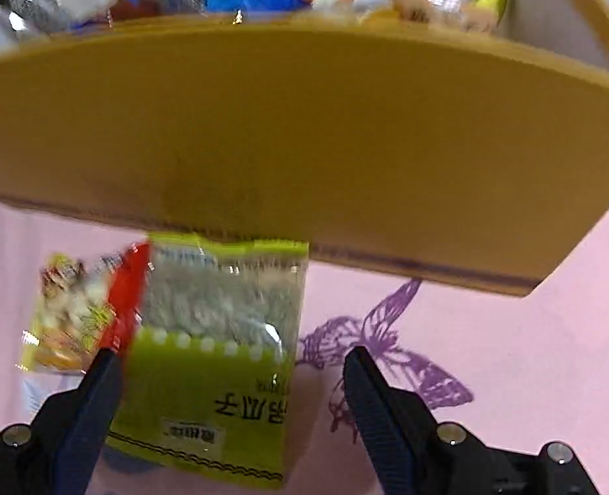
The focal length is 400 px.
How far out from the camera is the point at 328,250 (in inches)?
6.83

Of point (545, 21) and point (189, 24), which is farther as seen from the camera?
point (545, 21)

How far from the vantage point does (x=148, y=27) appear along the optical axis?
0.296 feet

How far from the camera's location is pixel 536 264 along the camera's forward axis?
0.146 meters

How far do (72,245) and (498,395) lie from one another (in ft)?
0.756

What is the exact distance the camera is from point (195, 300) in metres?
0.163

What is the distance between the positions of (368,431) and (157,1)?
0.192 meters

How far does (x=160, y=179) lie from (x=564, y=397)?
20.1cm

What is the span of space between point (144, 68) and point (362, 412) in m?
0.114

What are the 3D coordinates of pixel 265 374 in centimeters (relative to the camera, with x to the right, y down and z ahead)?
(-1.4, 4.9, 15.0)

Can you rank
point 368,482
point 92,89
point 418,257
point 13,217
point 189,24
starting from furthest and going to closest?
point 13,217 > point 418,257 > point 368,482 > point 92,89 > point 189,24

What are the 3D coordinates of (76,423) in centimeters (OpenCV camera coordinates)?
(-4.9, 4.0, 7.3)

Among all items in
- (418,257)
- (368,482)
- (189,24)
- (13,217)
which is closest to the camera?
(189,24)

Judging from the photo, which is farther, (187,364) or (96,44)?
(187,364)

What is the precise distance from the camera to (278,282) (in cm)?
17.0

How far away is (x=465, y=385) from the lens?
0.155 metres

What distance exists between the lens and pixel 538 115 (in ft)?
0.280

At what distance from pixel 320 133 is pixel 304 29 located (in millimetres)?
35

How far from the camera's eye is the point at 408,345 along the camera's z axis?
0.166 meters

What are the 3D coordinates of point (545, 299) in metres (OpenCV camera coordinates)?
(0.119, 0.024, 0.170)

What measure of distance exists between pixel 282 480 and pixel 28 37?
304 millimetres

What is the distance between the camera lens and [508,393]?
152 millimetres

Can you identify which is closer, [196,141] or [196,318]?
[196,141]
